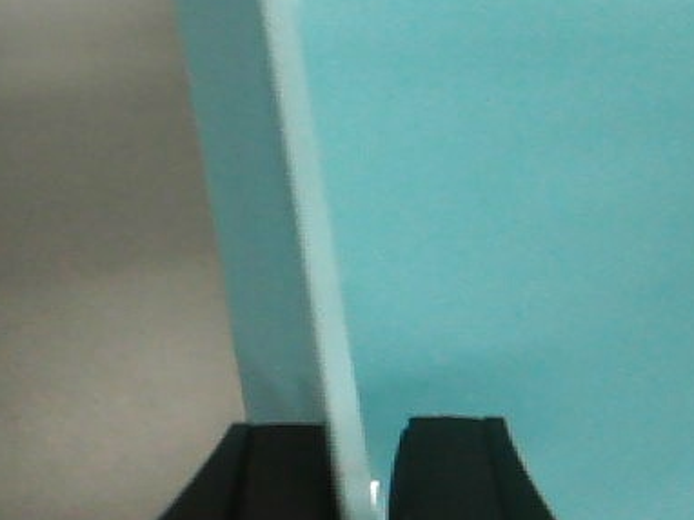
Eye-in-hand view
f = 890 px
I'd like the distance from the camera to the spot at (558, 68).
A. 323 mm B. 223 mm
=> B.
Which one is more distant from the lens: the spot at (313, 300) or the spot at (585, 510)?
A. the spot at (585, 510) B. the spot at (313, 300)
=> A.
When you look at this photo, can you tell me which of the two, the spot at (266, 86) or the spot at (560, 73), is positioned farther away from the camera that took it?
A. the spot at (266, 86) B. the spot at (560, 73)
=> B.
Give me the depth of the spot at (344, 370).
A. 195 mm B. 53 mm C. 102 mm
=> C.
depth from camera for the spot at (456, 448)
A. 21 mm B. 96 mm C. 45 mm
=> B.
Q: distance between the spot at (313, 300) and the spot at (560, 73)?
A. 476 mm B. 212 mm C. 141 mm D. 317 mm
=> C.
